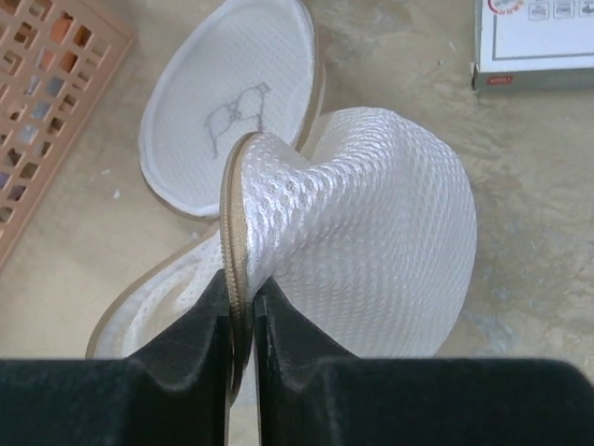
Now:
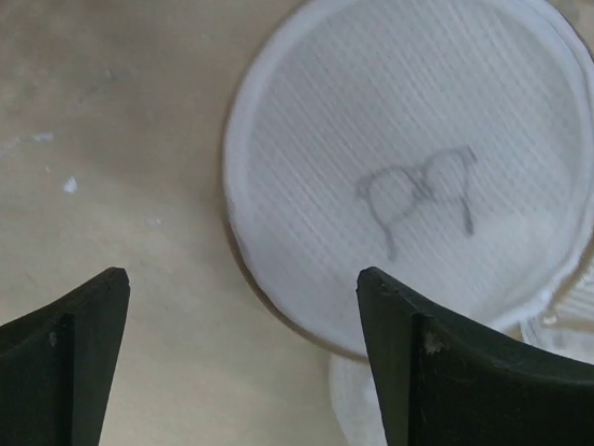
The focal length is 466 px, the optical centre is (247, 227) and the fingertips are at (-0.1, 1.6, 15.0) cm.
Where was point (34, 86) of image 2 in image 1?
[103, 149]
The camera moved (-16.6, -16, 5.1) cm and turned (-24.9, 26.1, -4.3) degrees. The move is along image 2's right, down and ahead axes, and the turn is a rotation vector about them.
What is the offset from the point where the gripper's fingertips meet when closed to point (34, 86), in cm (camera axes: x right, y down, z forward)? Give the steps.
In image 1: (103, 149)
Lens distortion: small
With the camera's turn undone = (103, 149) rotated by (24.9, -26.1, 4.3) degrees = (-259, -208)
Shift in y = -208 - 86 = -294 px
Pixels from centre = -208 - 227 = -435 px
Depth = (focal length * move down - pixels from centre * move ahead) / shift = (466 * (-16) - (-435) * 5.1) / (-294) = (-7456 - (-2218.5)) / (-294) = -5237.5 / (-294) = 17.8 cm
Right of the camera = (x - centre x) * depth / focal length = (34 - 247) * 17.8 / 466 = -8.1 cm
Down from the camera = (y - centre y) * depth / focal length = (86 - 227) * 17.8 / 466 = -5.4 cm
From the fingertips = (right, down, depth) - fingertips = (-8.1, -5.4, 17.8) - (-0.1, 1.6, 15.0) = (-8.0, -7.0, 2.8) cm
Is that point where the fingertips would close? no
